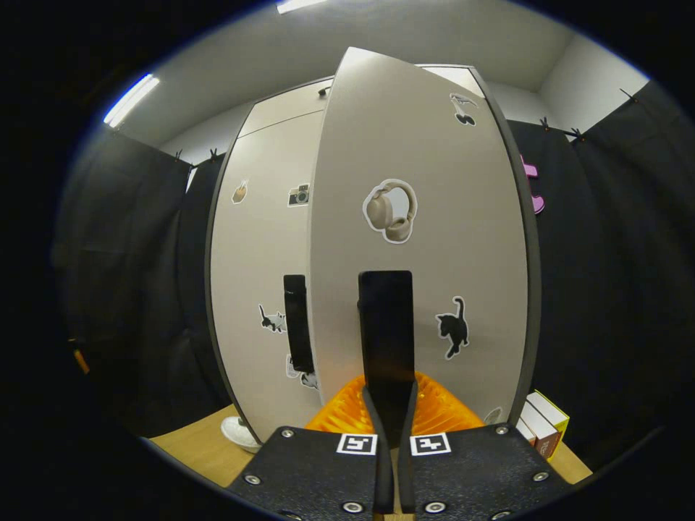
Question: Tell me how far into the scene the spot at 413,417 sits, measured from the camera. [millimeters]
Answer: 73 mm.

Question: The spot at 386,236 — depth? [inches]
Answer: 5.2 in.

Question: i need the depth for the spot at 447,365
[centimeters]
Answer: 13.0 cm.

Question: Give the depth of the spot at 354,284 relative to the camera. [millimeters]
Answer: 128 mm.

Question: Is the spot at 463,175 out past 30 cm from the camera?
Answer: Nope.

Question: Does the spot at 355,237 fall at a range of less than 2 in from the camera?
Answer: Nope.

